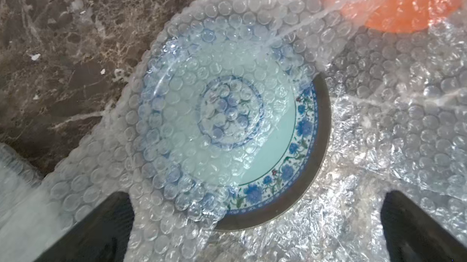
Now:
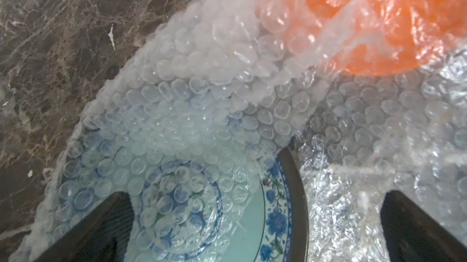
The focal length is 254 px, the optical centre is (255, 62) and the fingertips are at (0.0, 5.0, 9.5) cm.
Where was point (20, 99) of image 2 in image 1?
[97, 10]
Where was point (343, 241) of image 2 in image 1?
[349, 148]
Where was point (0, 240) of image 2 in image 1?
[73, 120]
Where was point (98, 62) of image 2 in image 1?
out of view
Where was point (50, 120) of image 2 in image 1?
[123, 31]
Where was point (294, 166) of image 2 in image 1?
[323, 87]
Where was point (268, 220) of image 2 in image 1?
[297, 126]
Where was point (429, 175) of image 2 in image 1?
[416, 108]
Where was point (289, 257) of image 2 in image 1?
[313, 150]
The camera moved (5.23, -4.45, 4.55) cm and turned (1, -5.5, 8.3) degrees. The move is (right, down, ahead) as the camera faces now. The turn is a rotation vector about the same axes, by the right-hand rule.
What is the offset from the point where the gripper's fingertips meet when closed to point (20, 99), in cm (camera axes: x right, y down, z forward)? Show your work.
Same point in image 1: (97, 10)
Lens distortion: small
With the camera's turn undone = (97, 10) rotated by (-1, 5.5, -8.3) degrees = (124, 38)
Disparity in x = 124 - 20 = 104 px
Pixels from centre = 124 - 255 = -131 px
Depth = (focal length * move right - pixels from centre * move ahead) / disparity = (254 * 5.23 - (-131) * 4.55) / 104 = (1328.42 - (-596.05)) / 104 = 1924.47 / 104 = 18.5 cm
Right of the camera: about -17.2 cm
Down from the camera: about 2.5 cm
From the fingertips = (right, down, depth) - fingertips = (-17.2, 2.5, 18.5) - (0.0, 5.0, 9.5) = (-17.2, -2.5, 9.0) cm
Between the fingers? no
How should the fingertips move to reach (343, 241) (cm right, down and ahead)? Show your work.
Same point in image 1: (349, 148)
Lens distortion: small
With the camera's turn undone = (349, 148) rotated by (-1, 5.5, -8.3) degrees = (391, 140)
Disparity in y = 140 - 241 = -101 px
Pixels from centre = 140 - 62 = 78 px
Depth = (focal length * move down - pixels from centre * move ahead) / disparity = (254 * (-4.45) - 78 * 4.55) / (-101) = (-1130.3 - 354.9) / (-101) = -1485.2 / (-101) = 14.7 cm
Right of the camera: about 5.1 cm
Down from the camera: about 9.7 cm
From the fingertips = (right, down, depth) - fingertips = (5.1, 9.7, 14.7) - (0.0, 5.0, 9.5) = (5.1, 4.7, 5.2) cm
Between the fingers? no
